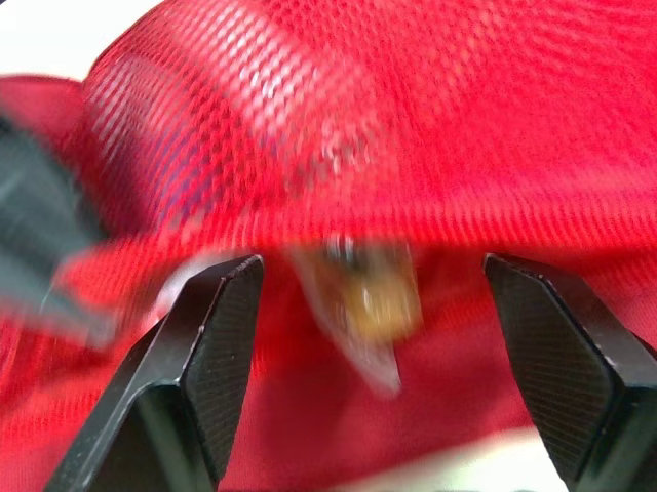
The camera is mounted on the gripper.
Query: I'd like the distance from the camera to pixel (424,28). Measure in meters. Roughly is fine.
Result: 0.11 meters.
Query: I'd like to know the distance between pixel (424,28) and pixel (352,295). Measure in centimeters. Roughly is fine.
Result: 8 centimeters.
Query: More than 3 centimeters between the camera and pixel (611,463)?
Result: Yes.
